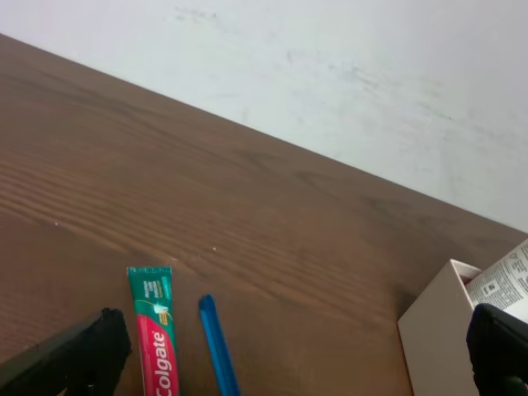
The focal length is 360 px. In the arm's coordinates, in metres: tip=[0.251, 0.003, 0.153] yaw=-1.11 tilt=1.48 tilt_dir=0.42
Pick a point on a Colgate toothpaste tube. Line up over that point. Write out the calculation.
Colgate toothpaste tube: pixel (149, 279)
Where the gripper would land: below the picture
Offset right in the picture: about -0.055 m
Offset up in the picture: about 0.143 m
Picture right, in the arm's axes = (cos(yaw), sin(yaw)) = (cos(-1.11), sin(-1.11)) = (0.445, -0.896)
Picture up, in the arm's axes = (-sin(yaw), cos(yaw)) = (0.896, 0.445)
Move = offset right * picture right + offset up * picture up = -0.055 * (0.445, -0.896) + 0.143 * (0.896, 0.445) = (0.104, 0.113) m
Target = tip + move = (0.251, 0.003) + (0.104, 0.113) = (0.355, 0.116) m
Length of the move = sqrt(0.104^2 + 0.113^2) = 0.154 m
Already lined up (within 0.02 m)? 0.154 >= 0.02, so no
